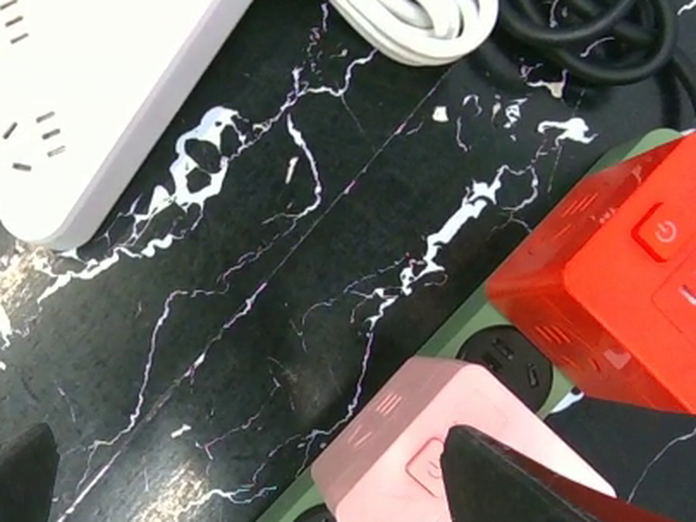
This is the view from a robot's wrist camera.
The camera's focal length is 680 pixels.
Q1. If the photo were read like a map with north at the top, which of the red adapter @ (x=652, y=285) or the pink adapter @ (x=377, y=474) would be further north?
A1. the red adapter

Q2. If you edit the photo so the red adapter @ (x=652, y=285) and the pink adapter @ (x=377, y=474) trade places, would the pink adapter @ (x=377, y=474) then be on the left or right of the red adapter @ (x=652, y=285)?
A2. right

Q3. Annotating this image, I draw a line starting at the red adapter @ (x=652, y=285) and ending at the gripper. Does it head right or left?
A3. left

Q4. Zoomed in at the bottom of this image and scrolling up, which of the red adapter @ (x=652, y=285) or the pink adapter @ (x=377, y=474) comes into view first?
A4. the pink adapter

